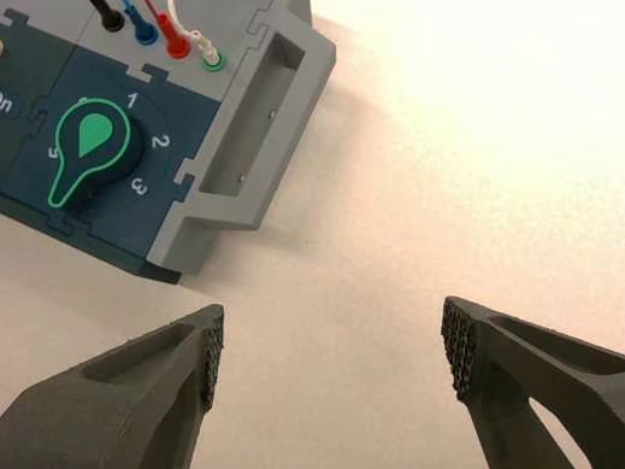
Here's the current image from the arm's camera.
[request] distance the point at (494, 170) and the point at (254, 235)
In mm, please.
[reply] ~166 millimeters
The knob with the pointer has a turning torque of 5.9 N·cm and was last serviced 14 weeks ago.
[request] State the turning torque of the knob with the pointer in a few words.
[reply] 5.9 N·cm
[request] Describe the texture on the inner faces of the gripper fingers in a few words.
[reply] small raised bumps
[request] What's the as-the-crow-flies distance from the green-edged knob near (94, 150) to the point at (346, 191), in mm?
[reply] ~160 millimeters
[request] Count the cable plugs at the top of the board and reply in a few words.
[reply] four plugs
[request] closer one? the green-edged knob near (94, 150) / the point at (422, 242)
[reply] the green-edged knob near (94, 150)
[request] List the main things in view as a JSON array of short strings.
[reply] ["dark knob with green outline", "dark blue panel with white numbers", "grey frame with a recessed slot", "coloured cable plugs", "two gripper fingers", "pale tabletop"]
